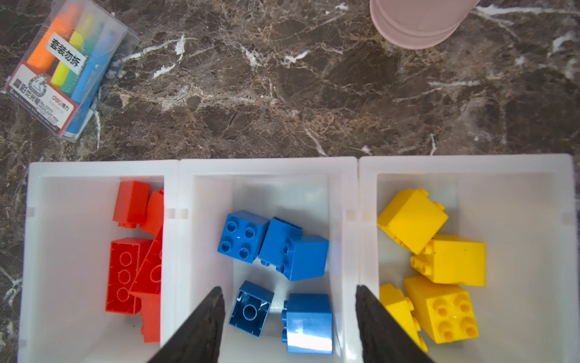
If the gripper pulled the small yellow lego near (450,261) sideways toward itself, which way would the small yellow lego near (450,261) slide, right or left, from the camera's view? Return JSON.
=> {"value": "left"}
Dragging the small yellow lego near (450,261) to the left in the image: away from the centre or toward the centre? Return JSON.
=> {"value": "toward the centre"}
